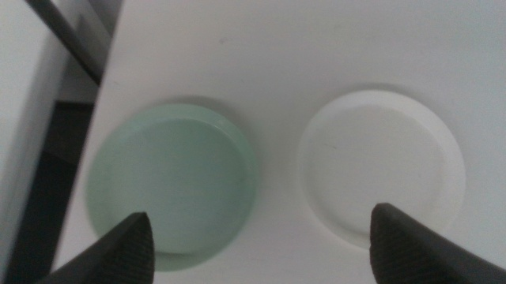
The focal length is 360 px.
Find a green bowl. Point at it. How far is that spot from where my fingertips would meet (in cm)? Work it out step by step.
Where the fingertips would meet: pixel (268, 229), depth ≈ 11.9 cm
Green bowl: pixel (172, 170), depth ≈ 40.9 cm
Forward = object depth - fingertip depth = 40.9 - 11.9 = 29.0 cm
Right of the fingertips ≈ -10.0 cm
Down from the fingertips ≈ 0.2 cm
Straight-line distance = √(forward² + right² + down²) = √(29.0² + (-10.0)² + 0.2²) = 30.7 cm
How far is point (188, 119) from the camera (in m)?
0.426
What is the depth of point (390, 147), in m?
0.419
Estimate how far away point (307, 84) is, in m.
0.447
